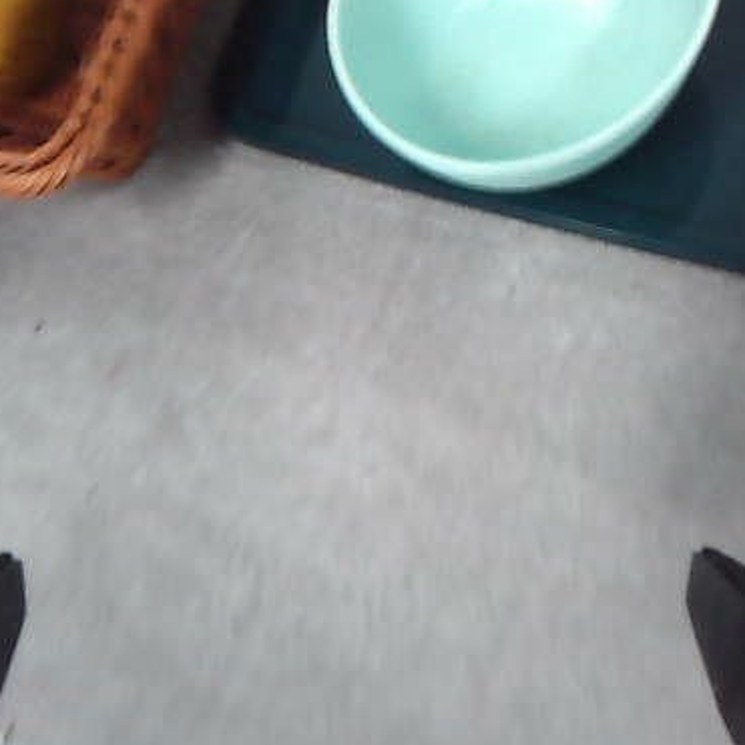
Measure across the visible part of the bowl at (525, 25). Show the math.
Physical size ≈ 11.3 cm
Edge pixels: (328, 39), (705, 39)
Size in pixels = 705 − 328 = 377 px
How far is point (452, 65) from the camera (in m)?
0.33
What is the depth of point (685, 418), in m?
0.29
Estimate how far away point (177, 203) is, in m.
0.37
